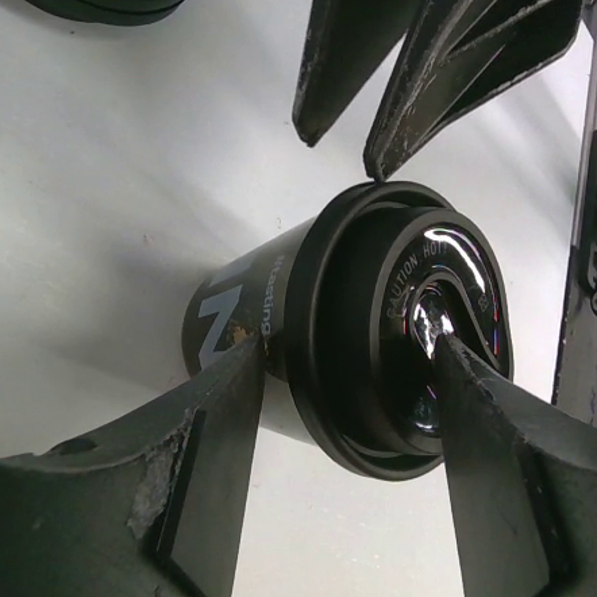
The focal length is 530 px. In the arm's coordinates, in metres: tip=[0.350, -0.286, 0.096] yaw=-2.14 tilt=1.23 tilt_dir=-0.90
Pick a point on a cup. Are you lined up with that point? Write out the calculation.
Cup: pixel (322, 297)
Where the gripper would land, going straight down: (346, 350)
Gap right in the picture ≈ -0.015 m
Gap up in the picture ≈ 0.013 m
Picture right, in the arm's axes = (cos(yaw), sin(yaw)) = (cos(-2.14), sin(-2.14)) = (-0.539, -0.842)
Picture up, in the arm's axes = (-sin(yaw), cos(yaw)) = (0.842, -0.539)
Move = gap right · picture right + gap up · picture up = -0.015 · (-0.539, -0.842) + 0.013 · (0.842, -0.539) = (0.019, 0.006) m
New position = tip + move = (0.350, -0.286) + (0.019, 0.006) = (0.369, -0.280) m
Distance to move = √(0.019² + 0.006²) = 0.01992 m
Lined up (within 0.02 m)? 0.01992 < 0.02, so yes
